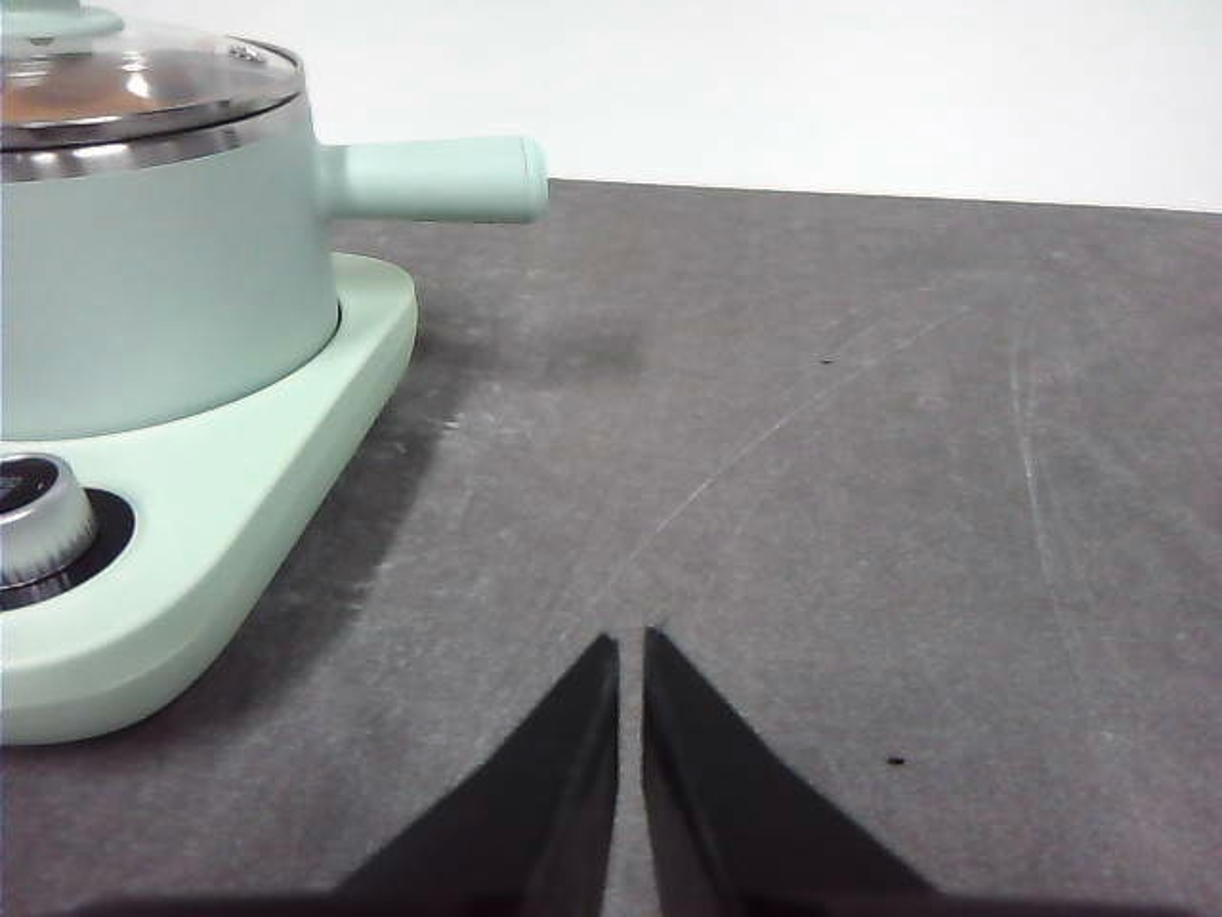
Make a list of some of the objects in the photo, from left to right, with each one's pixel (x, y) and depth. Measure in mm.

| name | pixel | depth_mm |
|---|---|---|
| mint green cooking pot | [168, 197] | 249 |
| mint green induction cooker | [189, 367] | 275 |

